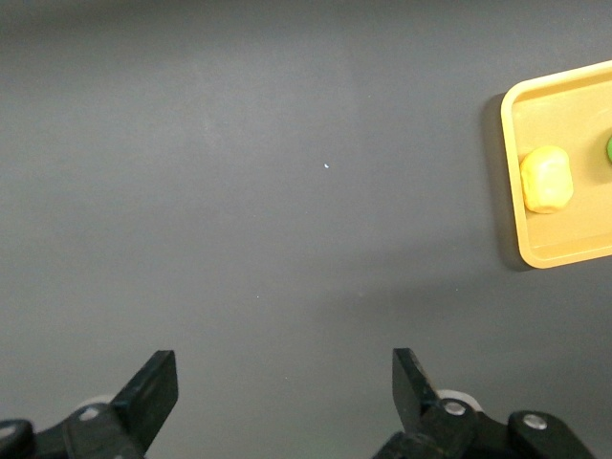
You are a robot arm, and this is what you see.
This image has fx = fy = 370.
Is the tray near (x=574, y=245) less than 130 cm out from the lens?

Yes.

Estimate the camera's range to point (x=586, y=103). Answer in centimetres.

51.5

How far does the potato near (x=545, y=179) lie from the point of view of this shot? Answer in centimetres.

48.4

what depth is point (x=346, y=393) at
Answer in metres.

0.595

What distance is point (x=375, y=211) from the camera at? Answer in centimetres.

54.7

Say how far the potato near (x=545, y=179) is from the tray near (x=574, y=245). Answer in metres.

0.132

